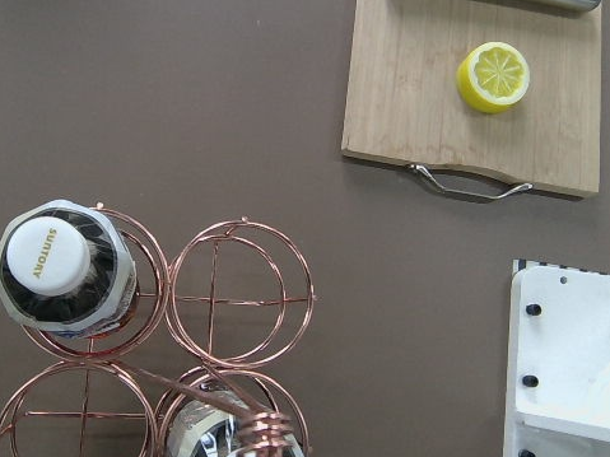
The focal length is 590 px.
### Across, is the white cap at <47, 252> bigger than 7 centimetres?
No.

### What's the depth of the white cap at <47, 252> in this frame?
10.5 inches.

